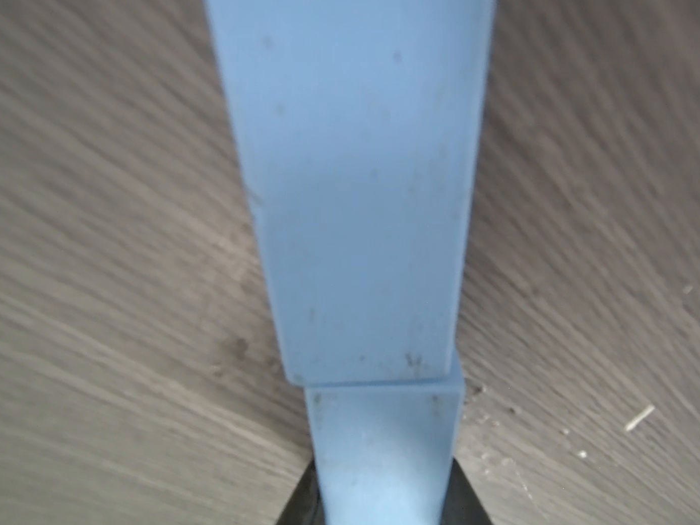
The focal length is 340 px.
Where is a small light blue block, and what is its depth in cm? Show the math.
Pixel: (395, 512)
Edges: (318, 475), (452, 453)
Size in pixels = √((452 - 318)² + (475 - 453)²) = 136 px
Actual size ≈ 2.9 cm
Depth = focal length × actual size / size in pixels = 340 × 2.9 / 136 = 7.2 cm
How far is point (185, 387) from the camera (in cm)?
7.8
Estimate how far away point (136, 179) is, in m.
0.055
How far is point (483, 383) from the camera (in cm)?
8.2
